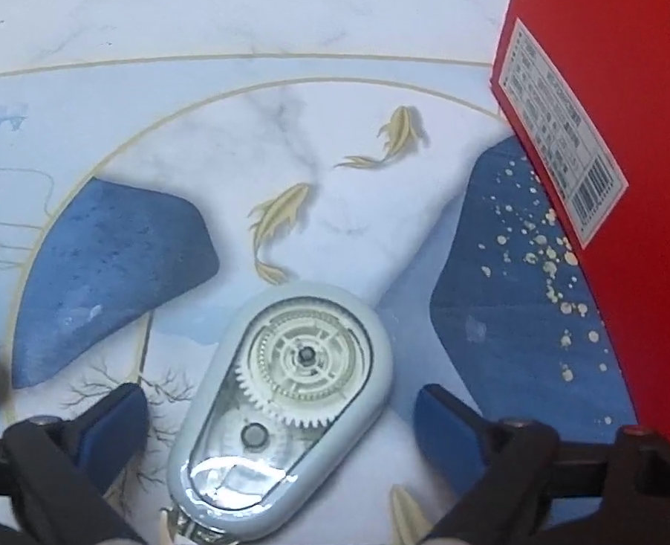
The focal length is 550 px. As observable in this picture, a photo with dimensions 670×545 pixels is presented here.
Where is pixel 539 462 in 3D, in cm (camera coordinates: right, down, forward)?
(3.4, 3.1, 8.2)

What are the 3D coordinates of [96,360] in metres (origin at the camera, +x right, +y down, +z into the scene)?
(-0.077, 0.029, 0.168)

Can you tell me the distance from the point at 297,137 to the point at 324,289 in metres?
0.088

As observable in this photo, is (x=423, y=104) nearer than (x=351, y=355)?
No

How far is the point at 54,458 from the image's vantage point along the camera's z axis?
7.3cm

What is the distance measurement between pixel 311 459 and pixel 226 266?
7.9cm

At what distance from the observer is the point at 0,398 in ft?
0.510

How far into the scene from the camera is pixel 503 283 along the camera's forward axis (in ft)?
0.652

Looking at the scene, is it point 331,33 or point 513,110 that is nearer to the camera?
point 513,110

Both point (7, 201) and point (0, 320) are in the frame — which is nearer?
point (0, 320)

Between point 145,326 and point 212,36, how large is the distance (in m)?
0.175

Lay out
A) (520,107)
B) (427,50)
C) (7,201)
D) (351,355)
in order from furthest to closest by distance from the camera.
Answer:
(427,50)
(520,107)
(7,201)
(351,355)

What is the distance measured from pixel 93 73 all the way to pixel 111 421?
210 mm

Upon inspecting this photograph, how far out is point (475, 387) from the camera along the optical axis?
0.175 m

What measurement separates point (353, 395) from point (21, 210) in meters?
0.152

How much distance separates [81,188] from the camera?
20.8 cm

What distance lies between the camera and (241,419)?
5.82 inches

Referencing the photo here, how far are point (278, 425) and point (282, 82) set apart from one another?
16.9 centimetres

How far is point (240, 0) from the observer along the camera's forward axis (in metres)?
0.297

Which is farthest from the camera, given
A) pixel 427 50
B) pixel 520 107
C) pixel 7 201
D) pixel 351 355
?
pixel 427 50

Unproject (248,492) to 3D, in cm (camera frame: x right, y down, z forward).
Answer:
(-2.2, 5.8, 13.6)

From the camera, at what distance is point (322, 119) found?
0.241 m

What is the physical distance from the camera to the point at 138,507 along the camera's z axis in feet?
0.470
